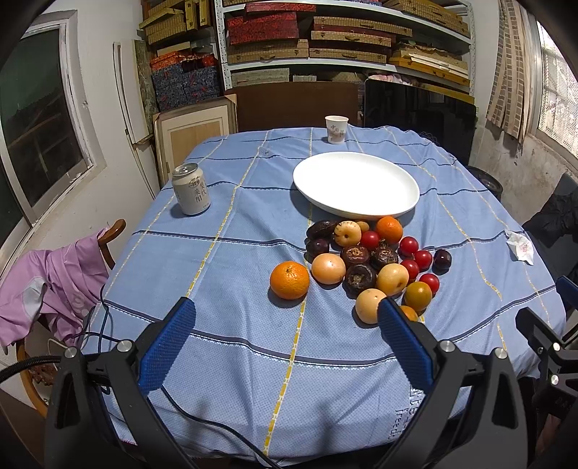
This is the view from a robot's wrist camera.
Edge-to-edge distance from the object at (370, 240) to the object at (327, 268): 2.1 in
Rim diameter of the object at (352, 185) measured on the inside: 9.7 in
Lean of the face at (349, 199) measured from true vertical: 88°
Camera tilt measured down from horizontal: 43°
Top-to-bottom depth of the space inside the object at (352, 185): 1.2 in
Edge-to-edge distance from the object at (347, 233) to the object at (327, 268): 1.5 in
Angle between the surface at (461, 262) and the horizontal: 0°
